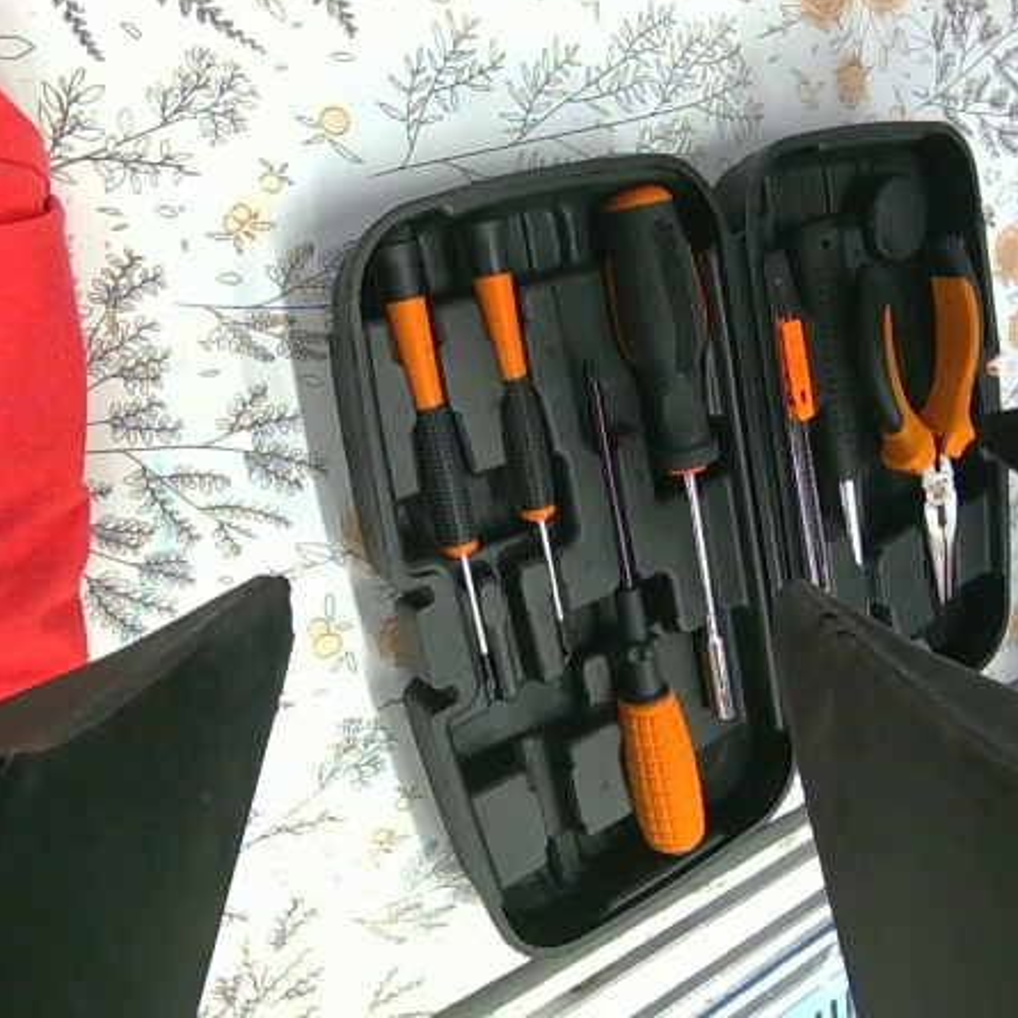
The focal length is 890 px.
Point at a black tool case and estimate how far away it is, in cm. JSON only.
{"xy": [561, 868], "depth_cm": 31.3}
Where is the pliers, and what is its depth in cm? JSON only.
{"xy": [923, 440], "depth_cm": 36.5}
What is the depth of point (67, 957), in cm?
8.1
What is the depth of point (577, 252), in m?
0.29
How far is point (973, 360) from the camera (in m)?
0.37
